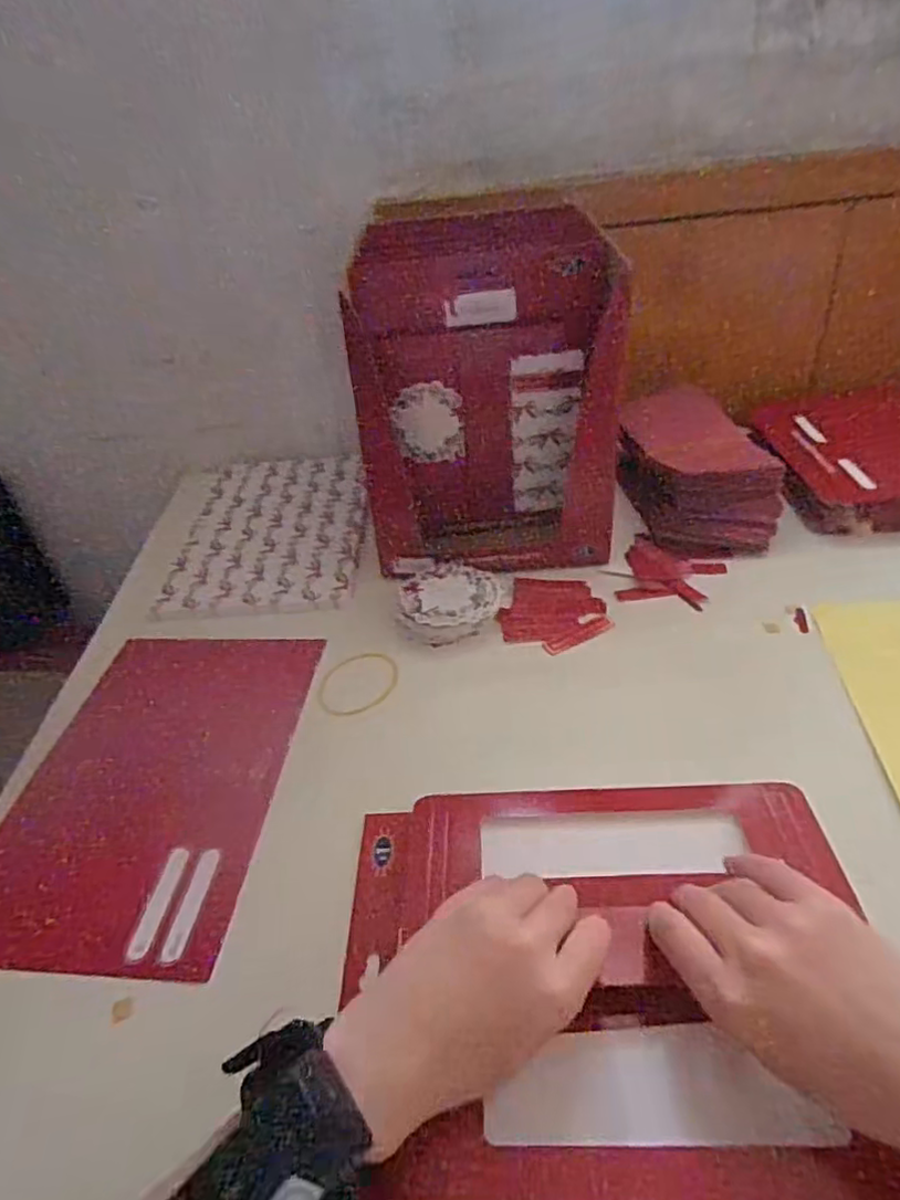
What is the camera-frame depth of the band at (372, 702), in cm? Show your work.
Edges: (319, 706), (396, 663)
True size parallel to the image plane ≈ 6.5 cm
Size in the image = √((396 - 319)² + (706 - 663)²) = 88 px
Focal length ≈ 690 px
Depth = focal length · true size / size in the image = 690 · 6.5 / 88 = 51.0 cm
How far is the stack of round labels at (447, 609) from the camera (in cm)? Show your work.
Edges: (398, 620), (510, 582)
True size parallel to the image plane ≈ 9.5 cm
Size in the image = √((510 - 398)² + (620 - 582)²) = 118 px
Depth = focal length · true size / size in the image = 690 · 9.5 / 118 = 55.6 cm
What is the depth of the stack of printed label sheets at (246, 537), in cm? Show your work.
Edges: (153, 616), (357, 458)
True size parallel to the image plane ≈ 25.2 cm
Size in the image = √((357 - 153)² + (616 - 458)²) = 258 px
Depth = focal length · true size / size in the image = 690 · 25.2 / 258 = 67.4 cm
